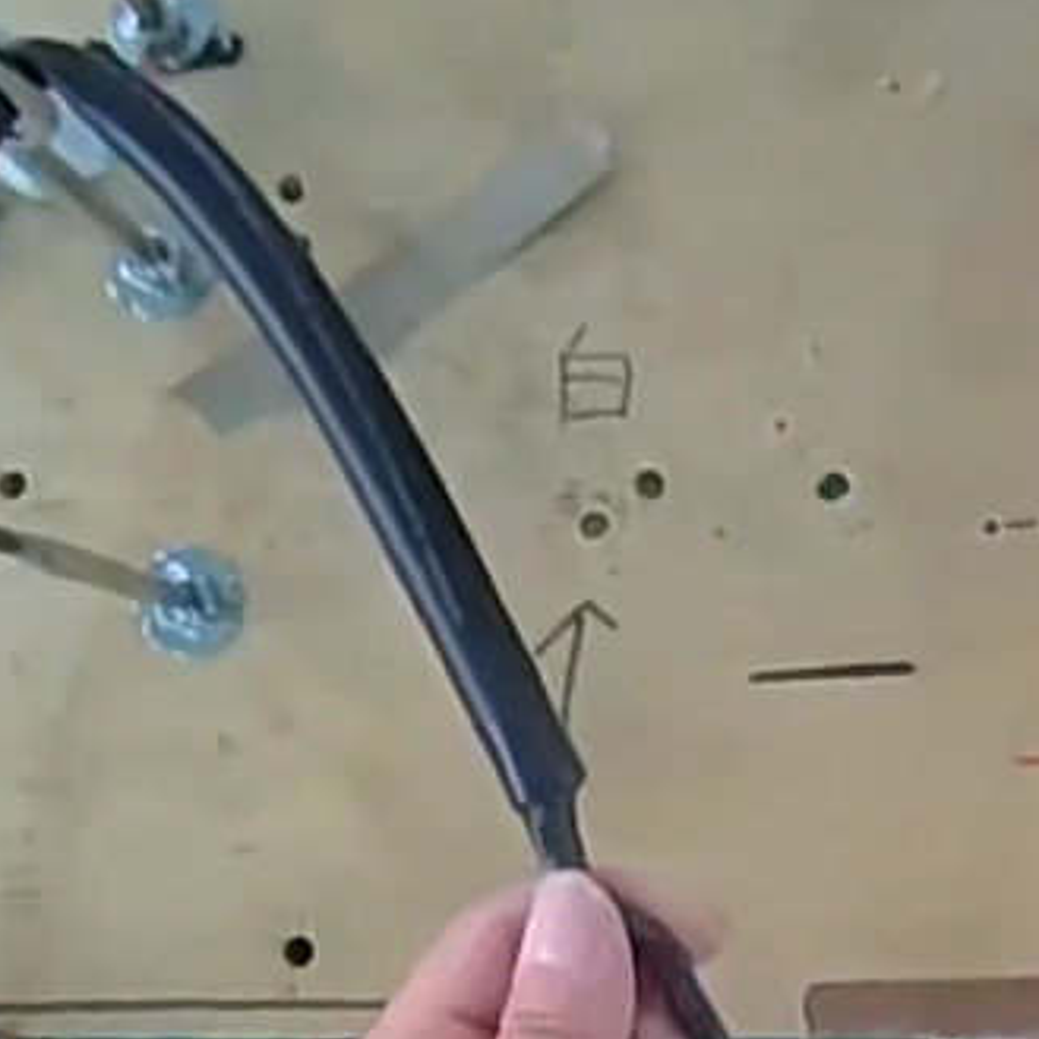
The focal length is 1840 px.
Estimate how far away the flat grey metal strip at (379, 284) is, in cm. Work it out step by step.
Endpoints: (203, 423), (612, 146)
Real size: about 11.4 cm
Size in the image = sqrt((612 - 203)^2 + (423 - 146)^2) = 494 px
Depth = focal length * real size / size in the image = 1840 * 11.4 / 494 = 42.5 cm
